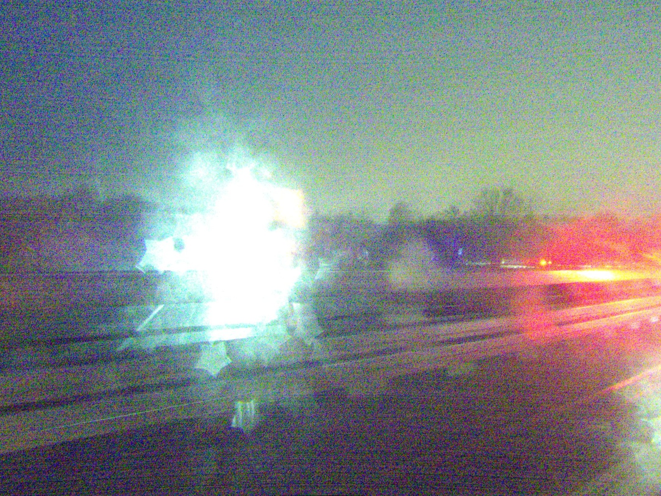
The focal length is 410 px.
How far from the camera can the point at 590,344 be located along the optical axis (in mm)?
6667

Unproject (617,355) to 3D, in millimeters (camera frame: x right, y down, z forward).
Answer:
(4341, 1562, 6169)

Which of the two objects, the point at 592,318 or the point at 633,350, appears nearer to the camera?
the point at 592,318

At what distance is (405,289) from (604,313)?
12.6ft

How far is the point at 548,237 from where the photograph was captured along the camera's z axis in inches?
1980

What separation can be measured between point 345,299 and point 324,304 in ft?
0.68

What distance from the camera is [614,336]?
7.25 m

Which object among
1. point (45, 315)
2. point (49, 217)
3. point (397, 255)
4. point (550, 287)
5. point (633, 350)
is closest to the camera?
point (45, 315)

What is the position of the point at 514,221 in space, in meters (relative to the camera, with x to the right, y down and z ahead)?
(19.00, -2.65, 42.04)

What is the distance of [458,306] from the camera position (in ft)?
14.7

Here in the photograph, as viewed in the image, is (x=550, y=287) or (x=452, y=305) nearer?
(x=452, y=305)

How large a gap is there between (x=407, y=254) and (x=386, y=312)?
0.51 meters

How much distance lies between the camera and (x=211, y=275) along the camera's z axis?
3559 mm

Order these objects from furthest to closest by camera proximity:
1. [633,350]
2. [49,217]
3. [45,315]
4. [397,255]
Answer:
[49,217] → [633,350] → [397,255] → [45,315]

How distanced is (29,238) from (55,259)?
133 inches

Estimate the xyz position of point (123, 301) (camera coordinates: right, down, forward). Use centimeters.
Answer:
(-125, 31, 244)

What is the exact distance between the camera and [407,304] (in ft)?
11.3

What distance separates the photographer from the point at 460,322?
4.43 m

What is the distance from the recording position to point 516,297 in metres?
4.75

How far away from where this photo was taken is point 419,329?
3.71 meters

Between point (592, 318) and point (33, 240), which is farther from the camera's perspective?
point (33, 240)

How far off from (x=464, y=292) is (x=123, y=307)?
123 inches

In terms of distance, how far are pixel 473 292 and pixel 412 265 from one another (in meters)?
1.24
